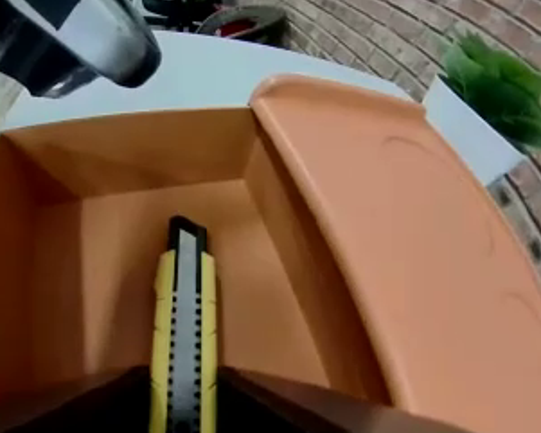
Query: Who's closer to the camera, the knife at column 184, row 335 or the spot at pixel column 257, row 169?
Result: knife at column 184, row 335
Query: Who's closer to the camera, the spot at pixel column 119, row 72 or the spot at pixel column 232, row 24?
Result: spot at pixel column 119, row 72
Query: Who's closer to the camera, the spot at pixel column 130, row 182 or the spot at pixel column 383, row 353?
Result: spot at pixel column 383, row 353
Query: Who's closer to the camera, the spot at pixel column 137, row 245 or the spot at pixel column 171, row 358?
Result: spot at pixel column 171, row 358
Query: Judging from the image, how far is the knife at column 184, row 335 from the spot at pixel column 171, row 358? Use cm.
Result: 1.1
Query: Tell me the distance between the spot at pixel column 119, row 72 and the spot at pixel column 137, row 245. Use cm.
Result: 8.9
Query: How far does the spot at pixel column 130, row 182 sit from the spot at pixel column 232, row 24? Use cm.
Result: 148.9
